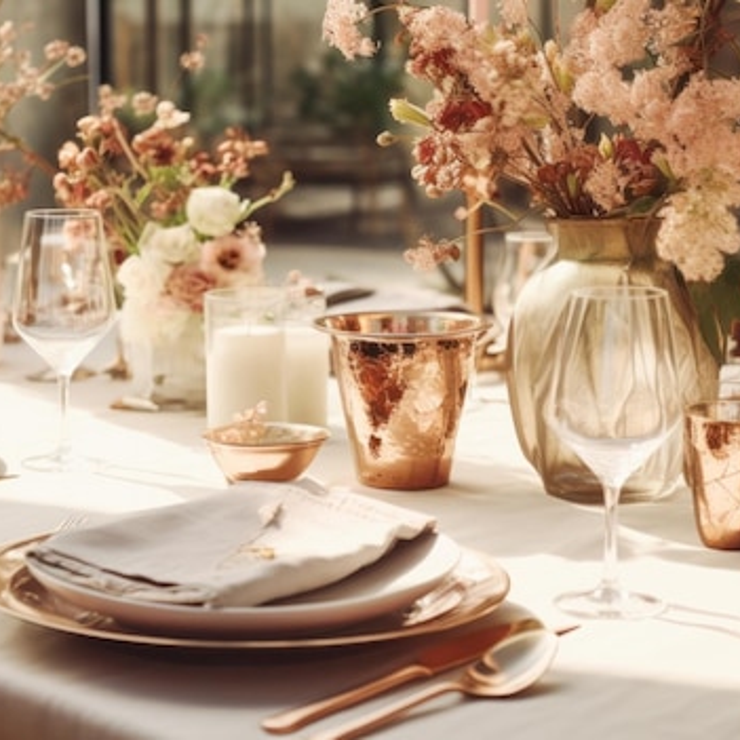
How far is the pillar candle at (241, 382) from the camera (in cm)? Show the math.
Endpoints: (229, 327), (228, 423)
Actual span ≈ 9.2 cm
Apparent span = √((229 − 228)² + (423 − 327)²) = 96 px
Focal length ≈ 1770 px
Depth = focal length × actual span ÷ apparent span = 1770 × 9.2 ÷ 96 = 169.6 cm
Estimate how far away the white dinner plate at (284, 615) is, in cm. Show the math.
Endpoints: (34, 578), (463, 553)
Actual span ≈ 25.4 cm
Apparent span = √((463 − 34)² + (578 − 553)²) = 430 px
Depth = focal length × actual span ÷ apparent span = 1770 × 25.4 ÷ 430 = 104.6 cm
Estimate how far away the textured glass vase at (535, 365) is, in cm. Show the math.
Endpoints: (625, 217), (625, 503)
Actual span ≈ 24.2 cm
Apparent span = 503 − 217 = 286 px
Depth = focal length × actual span ÷ apparent span = 1770 × 24.2 ÷ 286 = 149.8 cm
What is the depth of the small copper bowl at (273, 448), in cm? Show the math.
Endpoints: (204, 438), (328, 438)
Actual span ≈ 10.4 cm
Apparent span = 328 − 204 = 124 px
Depth = focal length × actual span ÷ apparent span = 1770 × 10.4 ÷ 124 = 148.5 cm
